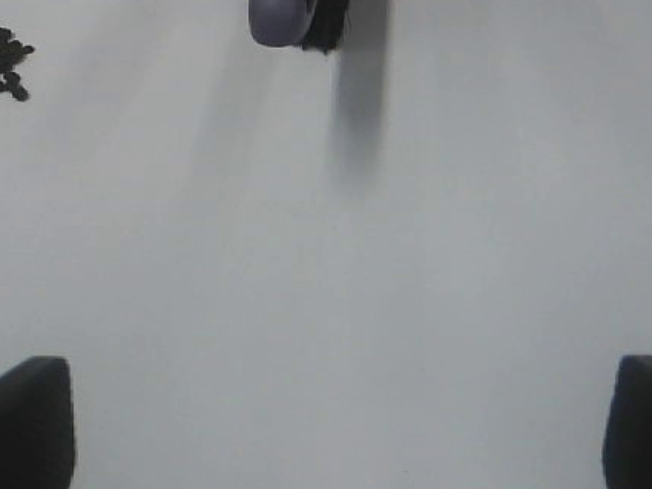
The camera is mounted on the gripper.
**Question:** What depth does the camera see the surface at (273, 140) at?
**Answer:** About 46 centimetres

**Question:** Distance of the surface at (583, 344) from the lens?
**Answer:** About 38 centimetres

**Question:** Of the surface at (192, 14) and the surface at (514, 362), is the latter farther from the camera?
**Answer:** No

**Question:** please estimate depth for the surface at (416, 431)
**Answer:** About 35 centimetres

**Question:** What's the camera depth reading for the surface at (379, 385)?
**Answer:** About 36 centimetres

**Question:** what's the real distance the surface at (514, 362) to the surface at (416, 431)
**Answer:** About 6 centimetres

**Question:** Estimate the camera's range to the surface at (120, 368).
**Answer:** About 37 centimetres

